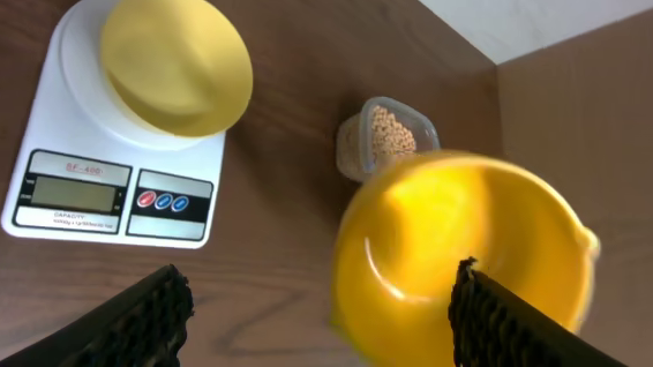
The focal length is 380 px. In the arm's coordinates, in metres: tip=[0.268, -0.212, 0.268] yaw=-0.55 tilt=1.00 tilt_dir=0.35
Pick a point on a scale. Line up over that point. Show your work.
Scale: pixel (115, 148)
Where the gripper would land: (72, 268)
Offset right in the image ≈ 0.010 m
Offset up in the image ≈ 0.093 m
Image right, in the arm's axes = (cos(yaw), sin(yaw)) = (cos(-0.55), sin(-0.55)) = (0.853, -0.523)
Image up, in the arm's axes = (-sin(yaw), cos(yaw)) = (0.523, 0.853)
Move = offset right × image right + offset up × image up = 0.010 × (0.853, -0.523) + 0.093 × (0.523, 0.853) = (0.057, 0.074) m
Target = tip + move = (0.268, -0.212) + (0.057, 0.074) = (0.325, -0.138) m
Distance to move = √(0.057² + 0.074²) = 0.093 m
Lined up to begin with (within 0.02 m)? 0.093 ≥ 0.02, so no
